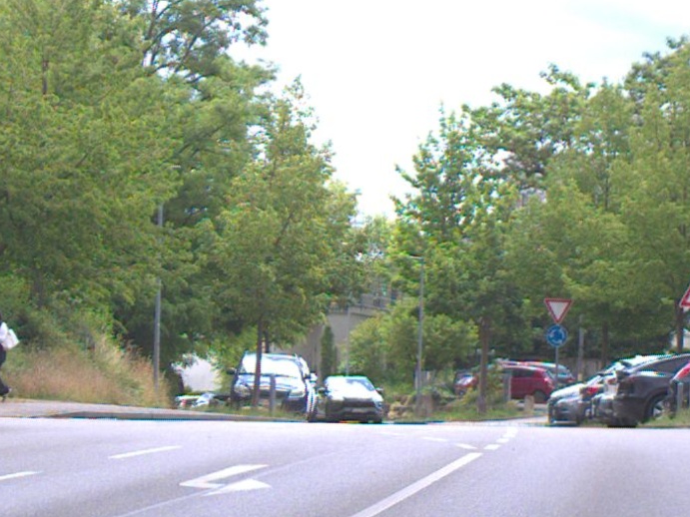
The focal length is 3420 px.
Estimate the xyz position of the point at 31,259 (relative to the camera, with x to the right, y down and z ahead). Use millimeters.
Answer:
(-6024, 18, 65573)

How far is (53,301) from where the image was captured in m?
68.6

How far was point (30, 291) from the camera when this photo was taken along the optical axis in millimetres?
68873

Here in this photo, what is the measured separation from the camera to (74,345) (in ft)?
224

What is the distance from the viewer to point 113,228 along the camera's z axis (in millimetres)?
66797

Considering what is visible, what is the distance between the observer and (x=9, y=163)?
65.6m

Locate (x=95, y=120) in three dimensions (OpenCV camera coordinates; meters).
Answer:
(-4.88, -2.69, 66.84)

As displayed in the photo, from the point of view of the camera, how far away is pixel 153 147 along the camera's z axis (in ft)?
249

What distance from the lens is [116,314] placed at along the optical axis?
7764 centimetres

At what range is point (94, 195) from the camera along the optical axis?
217 ft

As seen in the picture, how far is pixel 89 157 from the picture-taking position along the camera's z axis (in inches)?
2624

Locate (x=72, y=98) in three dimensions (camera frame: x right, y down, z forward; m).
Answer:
(-5.29, -3.09, 66.21)
